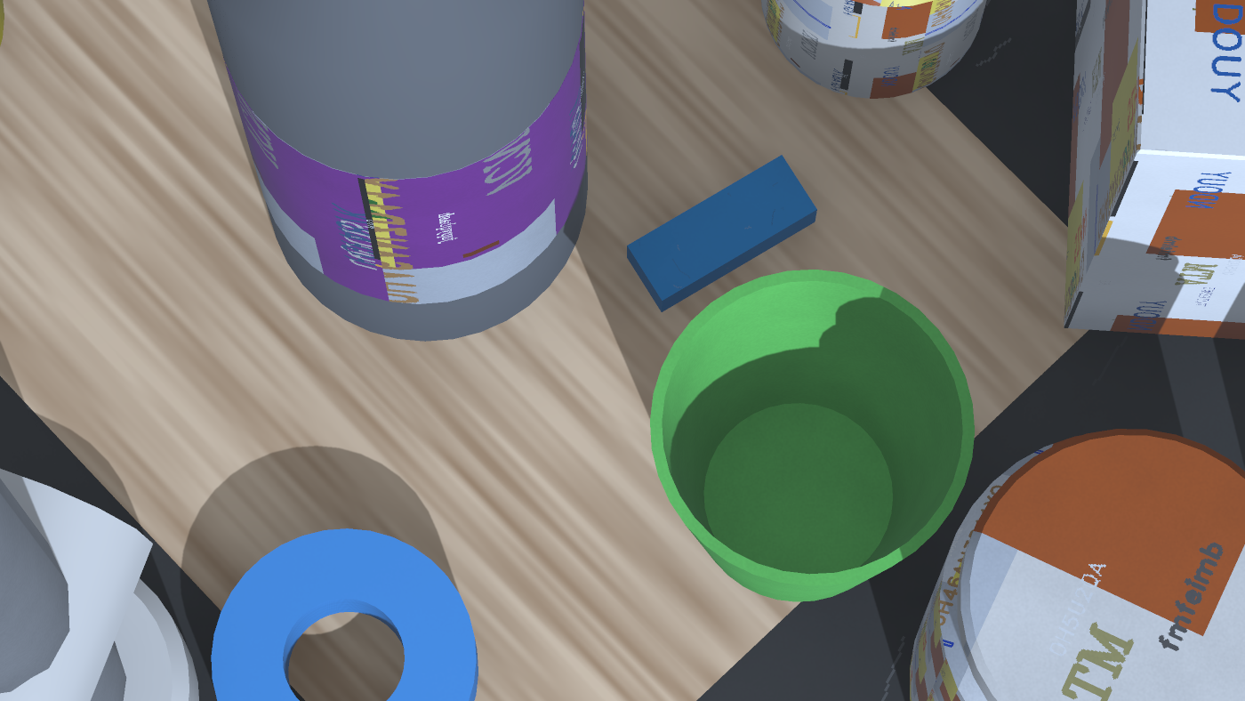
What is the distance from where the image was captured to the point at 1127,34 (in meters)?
1.01

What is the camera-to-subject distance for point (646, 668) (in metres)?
1.11

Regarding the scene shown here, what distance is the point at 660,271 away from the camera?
1.13 meters

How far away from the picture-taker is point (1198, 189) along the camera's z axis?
1.00 metres

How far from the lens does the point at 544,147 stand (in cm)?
101.5

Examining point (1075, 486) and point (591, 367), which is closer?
point (1075, 486)

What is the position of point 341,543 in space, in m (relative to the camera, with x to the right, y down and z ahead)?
(-0.074, 0.051, 1.101)

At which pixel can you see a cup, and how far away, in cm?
(811, 431), 112.4 cm

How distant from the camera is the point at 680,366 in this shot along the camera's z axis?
1050 mm

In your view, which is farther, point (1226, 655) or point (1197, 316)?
point (1197, 316)

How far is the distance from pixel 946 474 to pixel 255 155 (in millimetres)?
191

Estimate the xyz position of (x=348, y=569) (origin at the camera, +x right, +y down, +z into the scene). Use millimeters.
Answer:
(-72, 58, 1099)

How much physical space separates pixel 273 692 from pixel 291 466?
2.66 inches

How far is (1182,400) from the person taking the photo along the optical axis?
1.13m

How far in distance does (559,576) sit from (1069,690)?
0.19m

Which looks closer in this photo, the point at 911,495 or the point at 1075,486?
the point at 1075,486

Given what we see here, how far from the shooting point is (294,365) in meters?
1.13

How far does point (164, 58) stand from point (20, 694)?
0.25 m
